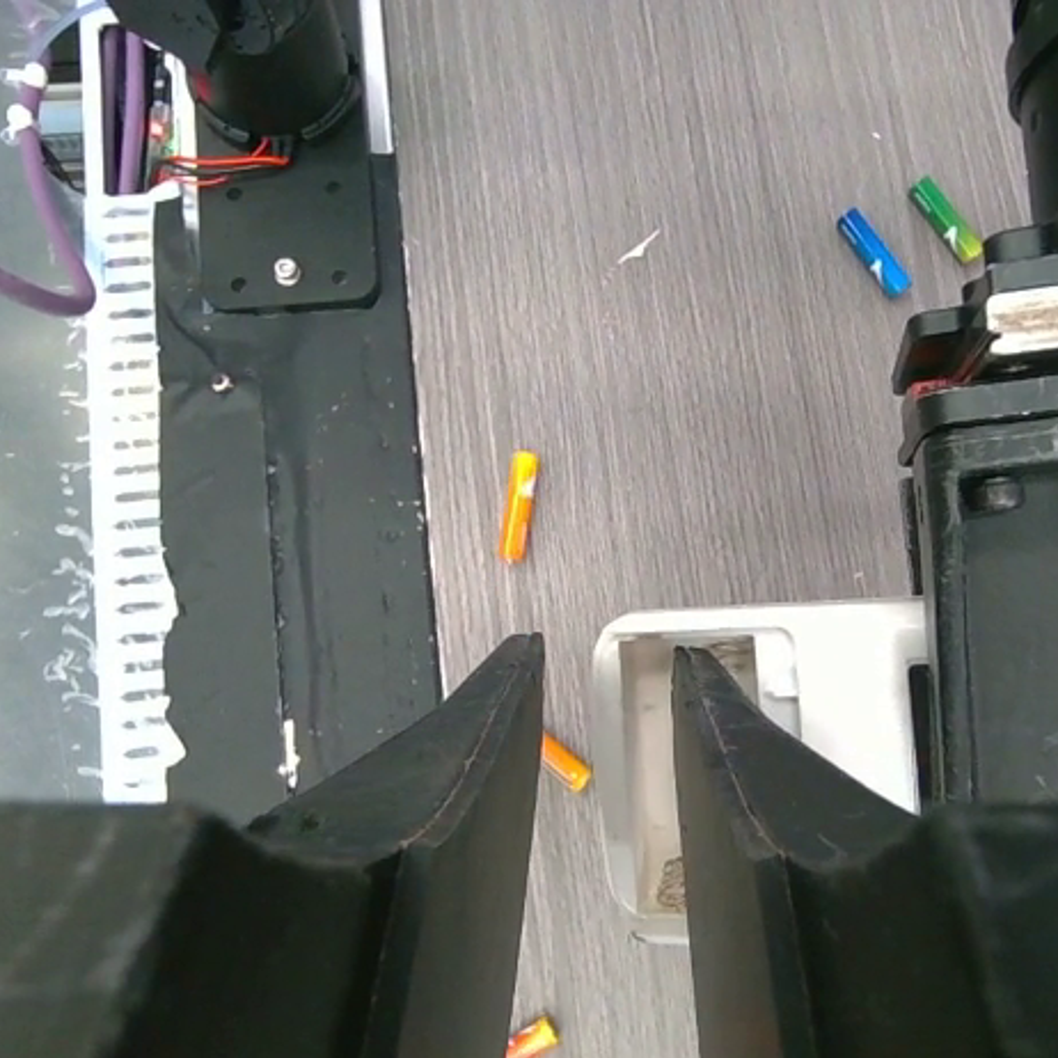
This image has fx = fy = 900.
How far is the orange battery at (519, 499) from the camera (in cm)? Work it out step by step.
True size ≈ 4.5 cm
Edges: (509, 562), (527, 451)
Size in the image = √((527 - 509)² + (562 - 451)²) = 112 px
Depth = focal length × true size / size in the image = 900 × 4.5 / 112 = 36.2 cm
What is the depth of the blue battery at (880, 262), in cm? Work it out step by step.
True size ≈ 4.2 cm
Edges: (845, 213), (901, 291)
Size in the image = √((901 - 845)² + (291 - 213)²) = 96 px
Depth = focal length × true size / size in the image = 900 × 4.2 / 96 = 39.4 cm
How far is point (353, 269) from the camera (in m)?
0.366
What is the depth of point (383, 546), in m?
0.357
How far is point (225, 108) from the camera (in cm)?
34.4
